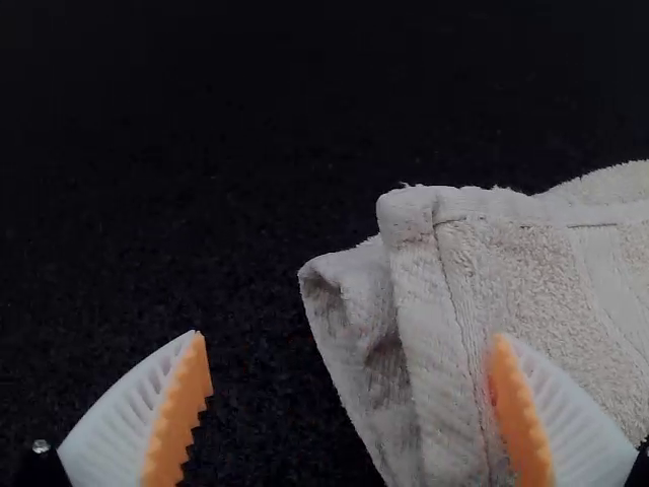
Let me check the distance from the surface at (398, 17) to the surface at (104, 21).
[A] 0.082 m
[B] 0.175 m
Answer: B
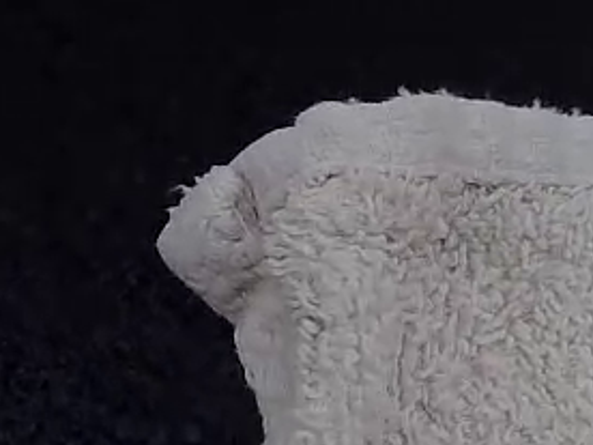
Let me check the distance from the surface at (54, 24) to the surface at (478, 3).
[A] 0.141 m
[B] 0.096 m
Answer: B
